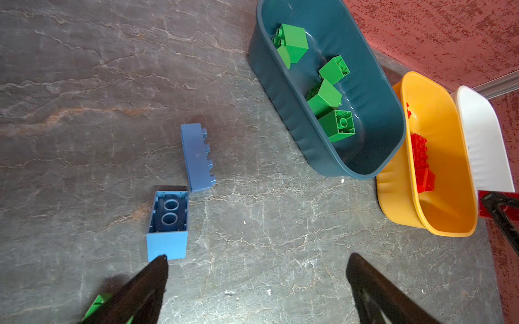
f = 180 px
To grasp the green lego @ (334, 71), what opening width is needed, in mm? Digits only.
42
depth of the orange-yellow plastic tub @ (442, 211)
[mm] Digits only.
331
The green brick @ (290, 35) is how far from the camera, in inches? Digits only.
10.1
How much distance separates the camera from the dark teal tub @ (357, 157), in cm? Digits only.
29.0
